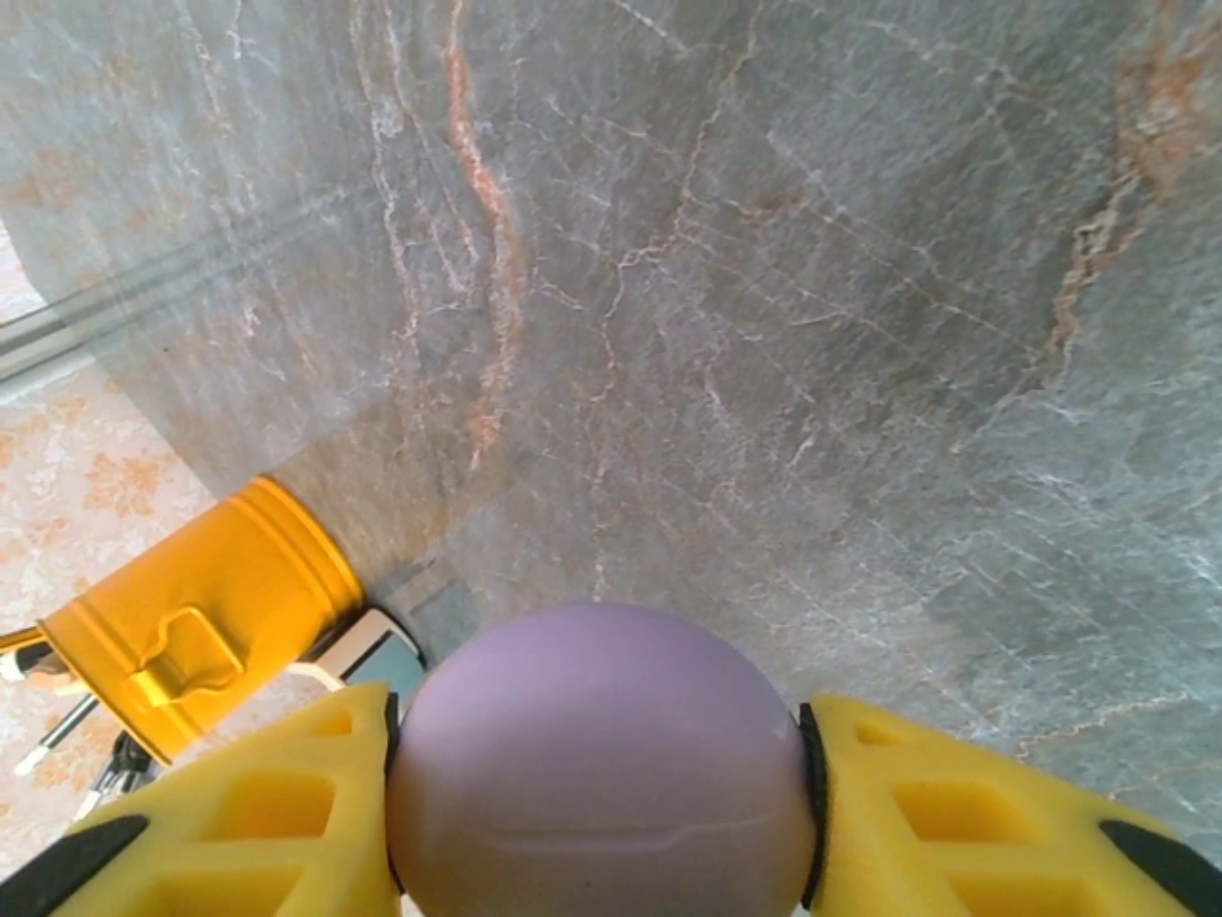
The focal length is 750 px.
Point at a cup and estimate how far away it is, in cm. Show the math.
Pixel: (201, 610)
Opposite edges: (150, 551), (262, 687)
Apparent span = sqrt((262 - 150)**2 + (687 - 551)**2) = 176 px
True span ~ 8.3 cm
Distance from the camera = focal length * true span / apparent span = 750 * 8.3 / 176 = 35.4 cm
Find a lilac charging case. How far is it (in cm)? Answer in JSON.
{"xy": [600, 767], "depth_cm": 7.6}
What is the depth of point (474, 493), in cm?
23.4
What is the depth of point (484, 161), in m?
0.144
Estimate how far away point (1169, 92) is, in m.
0.074
